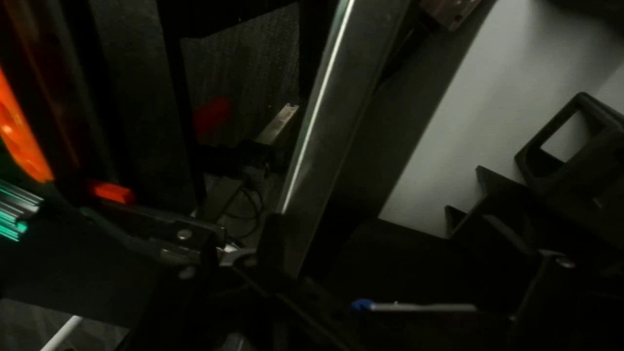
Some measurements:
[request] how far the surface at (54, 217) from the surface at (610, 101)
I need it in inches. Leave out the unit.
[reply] 14.4
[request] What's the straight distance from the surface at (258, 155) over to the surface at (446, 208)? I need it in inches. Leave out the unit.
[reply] 5.9
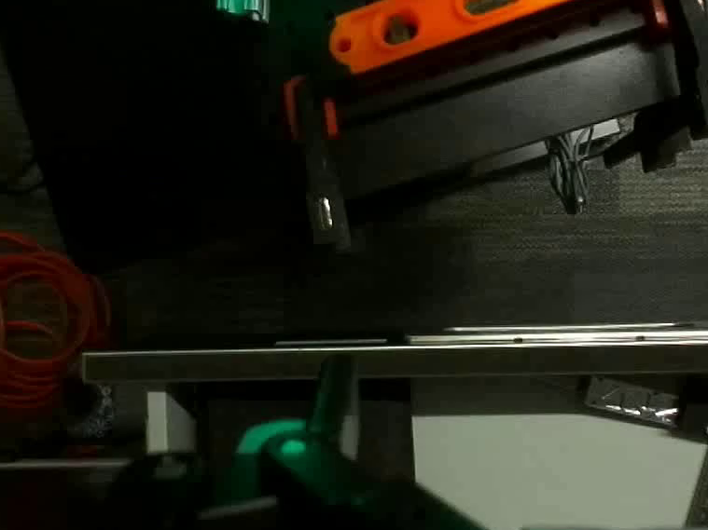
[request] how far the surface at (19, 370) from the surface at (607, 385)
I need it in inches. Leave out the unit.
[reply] 45.8
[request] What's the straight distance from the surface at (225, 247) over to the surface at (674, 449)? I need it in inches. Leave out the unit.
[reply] 39.0
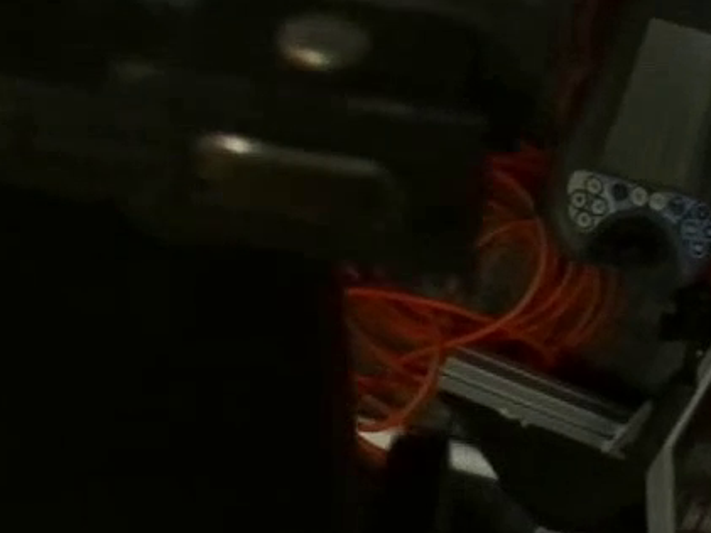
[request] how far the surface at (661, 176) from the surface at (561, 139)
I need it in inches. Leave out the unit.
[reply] 3.9
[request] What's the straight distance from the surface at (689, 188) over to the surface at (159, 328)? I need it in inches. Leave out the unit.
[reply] 37.1
